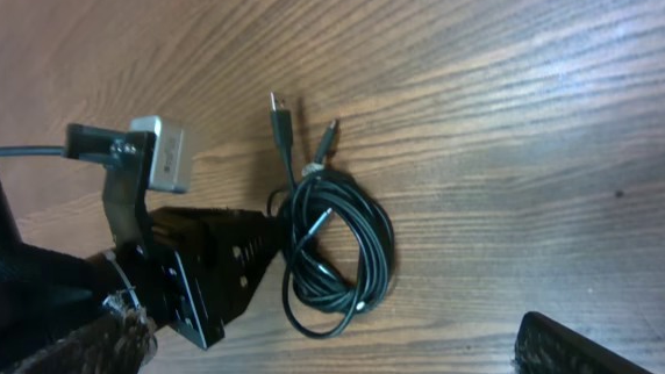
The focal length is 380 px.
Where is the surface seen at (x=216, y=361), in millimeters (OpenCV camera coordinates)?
(-131, 199, 424)

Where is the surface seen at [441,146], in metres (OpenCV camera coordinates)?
(0.069, -0.025, 0.238)

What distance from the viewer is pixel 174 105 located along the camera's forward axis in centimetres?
38.8

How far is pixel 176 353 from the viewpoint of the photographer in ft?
1.56

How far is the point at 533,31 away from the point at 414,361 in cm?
23.0

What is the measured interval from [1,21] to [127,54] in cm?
38.3

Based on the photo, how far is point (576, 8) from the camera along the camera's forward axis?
187 mm

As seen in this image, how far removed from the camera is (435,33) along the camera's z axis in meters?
0.23

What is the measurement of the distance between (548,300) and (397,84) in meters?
0.16

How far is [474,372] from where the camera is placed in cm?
25.0

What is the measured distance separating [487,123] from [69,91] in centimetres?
55.3

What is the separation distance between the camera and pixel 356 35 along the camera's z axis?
0.26 metres

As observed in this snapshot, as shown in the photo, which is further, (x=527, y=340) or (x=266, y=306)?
(x=266, y=306)

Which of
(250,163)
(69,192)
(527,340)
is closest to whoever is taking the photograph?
(527,340)

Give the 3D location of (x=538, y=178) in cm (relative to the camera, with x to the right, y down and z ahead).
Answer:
(11.6, -0.5, 20.9)

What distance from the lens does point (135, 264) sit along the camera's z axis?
0.21 m

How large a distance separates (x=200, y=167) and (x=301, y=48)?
0.17 m

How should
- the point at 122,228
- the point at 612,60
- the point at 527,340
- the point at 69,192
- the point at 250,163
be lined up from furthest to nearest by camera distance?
the point at 69,192 > the point at 250,163 > the point at 122,228 > the point at 612,60 > the point at 527,340

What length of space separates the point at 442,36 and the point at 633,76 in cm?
9.9

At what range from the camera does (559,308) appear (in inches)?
8.40

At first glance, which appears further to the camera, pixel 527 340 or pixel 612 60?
pixel 612 60

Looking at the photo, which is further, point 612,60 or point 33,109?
point 33,109

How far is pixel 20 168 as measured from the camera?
690 mm
